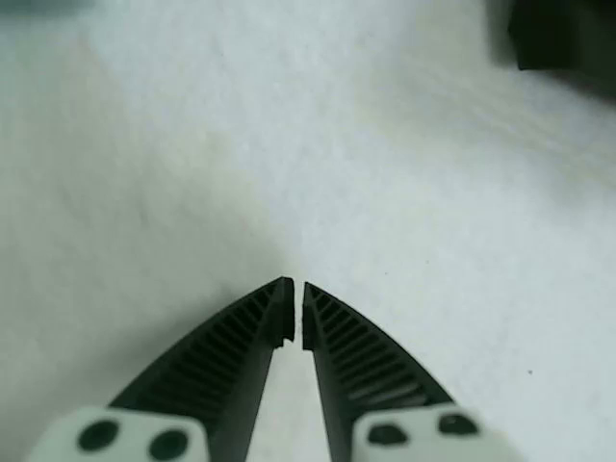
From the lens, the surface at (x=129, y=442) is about 2.7 in away.
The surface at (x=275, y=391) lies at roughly 5.2 in from the camera.
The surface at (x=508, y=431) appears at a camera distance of 5.8 in.
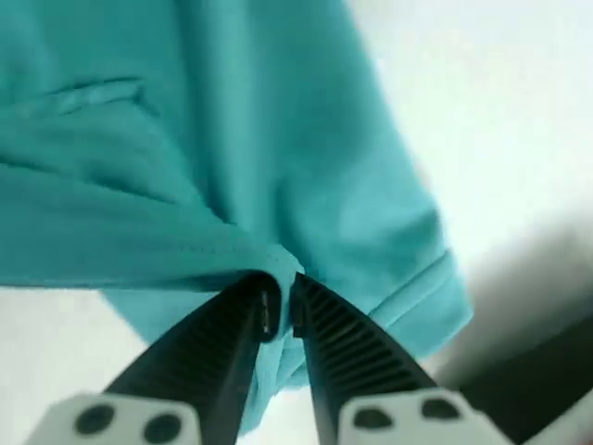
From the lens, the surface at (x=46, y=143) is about 5.3 in away.
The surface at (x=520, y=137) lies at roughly 6.7 in from the camera.
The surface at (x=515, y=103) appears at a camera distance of 6.5 in.
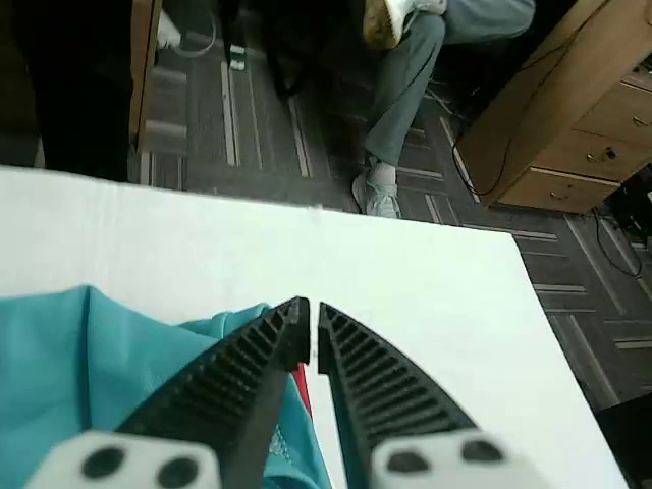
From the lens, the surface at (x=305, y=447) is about 10.8 in away.
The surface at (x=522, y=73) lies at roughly 60.4 in from the camera.
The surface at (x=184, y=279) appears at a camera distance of 12.4 in.
